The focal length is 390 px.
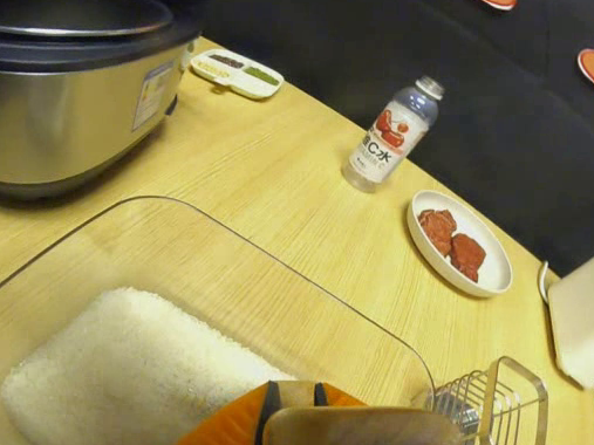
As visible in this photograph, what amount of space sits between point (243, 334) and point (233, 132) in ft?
1.138

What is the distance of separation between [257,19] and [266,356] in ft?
2.547

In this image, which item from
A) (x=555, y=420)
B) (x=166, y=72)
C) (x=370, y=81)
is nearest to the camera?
(x=166, y=72)

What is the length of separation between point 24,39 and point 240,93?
49.1 centimetres

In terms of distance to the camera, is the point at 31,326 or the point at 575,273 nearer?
the point at 31,326

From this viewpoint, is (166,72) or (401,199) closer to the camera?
(166,72)

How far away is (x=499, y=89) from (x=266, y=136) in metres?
0.457

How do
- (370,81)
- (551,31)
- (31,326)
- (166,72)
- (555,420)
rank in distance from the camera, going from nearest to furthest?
(31,326) → (166,72) → (555,420) → (551,31) → (370,81)

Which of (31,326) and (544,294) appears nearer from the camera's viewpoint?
(31,326)

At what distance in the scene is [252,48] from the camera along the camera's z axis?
768 mm

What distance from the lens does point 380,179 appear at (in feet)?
1.724

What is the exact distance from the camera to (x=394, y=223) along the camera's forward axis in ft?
1.714

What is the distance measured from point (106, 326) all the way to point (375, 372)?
239mm

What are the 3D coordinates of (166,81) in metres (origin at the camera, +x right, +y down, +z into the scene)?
(-0.112, -0.138, 0.289)

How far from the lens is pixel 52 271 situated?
24.3 cm

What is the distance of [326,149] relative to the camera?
606mm

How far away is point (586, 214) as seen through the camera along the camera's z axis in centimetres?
62.6

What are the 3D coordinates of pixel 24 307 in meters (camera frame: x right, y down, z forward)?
(-0.194, 0.069, 0.209)

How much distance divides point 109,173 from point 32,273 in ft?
0.521

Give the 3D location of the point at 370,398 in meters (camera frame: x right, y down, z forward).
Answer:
(0.063, 0.170, 0.283)

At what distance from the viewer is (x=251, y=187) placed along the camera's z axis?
0.441 m

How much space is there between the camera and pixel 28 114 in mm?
180

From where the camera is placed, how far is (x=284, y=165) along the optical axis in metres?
0.512
